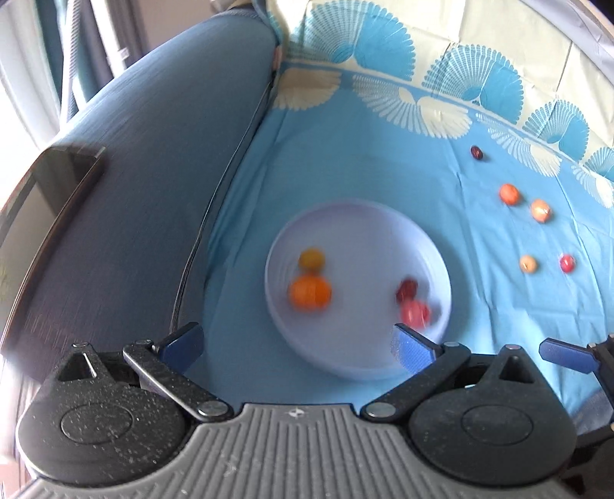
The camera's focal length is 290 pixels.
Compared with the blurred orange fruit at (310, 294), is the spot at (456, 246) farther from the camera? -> yes
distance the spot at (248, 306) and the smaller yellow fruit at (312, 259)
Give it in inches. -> roughly 3.2 inches
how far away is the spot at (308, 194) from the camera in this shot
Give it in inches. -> roughly 14.5 inches
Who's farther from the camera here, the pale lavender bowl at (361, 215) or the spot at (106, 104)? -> the pale lavender bowl at (361, 215)
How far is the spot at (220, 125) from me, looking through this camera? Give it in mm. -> roughly 306 millimeters
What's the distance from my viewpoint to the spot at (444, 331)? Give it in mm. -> roughly 278 millimeters
